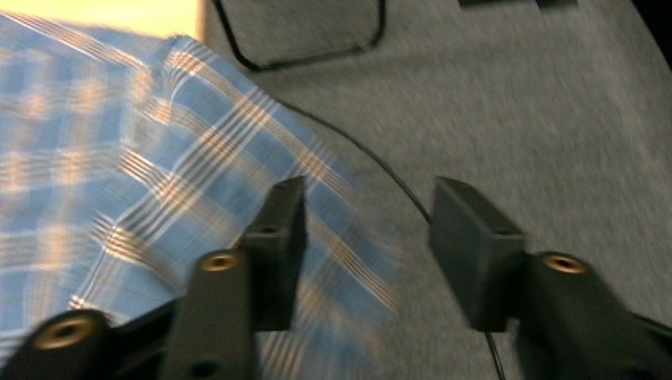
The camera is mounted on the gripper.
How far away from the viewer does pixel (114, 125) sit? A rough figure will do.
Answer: Around 19 centimetres.
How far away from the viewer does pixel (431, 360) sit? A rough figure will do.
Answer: Around 76 centimetres.
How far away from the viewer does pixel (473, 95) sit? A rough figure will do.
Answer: Around 97 centimetres.
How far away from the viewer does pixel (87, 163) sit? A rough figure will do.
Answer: Around 18 centimetres.
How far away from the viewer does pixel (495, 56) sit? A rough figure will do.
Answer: Around 102 centimetres.
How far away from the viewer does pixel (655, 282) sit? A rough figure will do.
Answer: Around 77 centimetres.
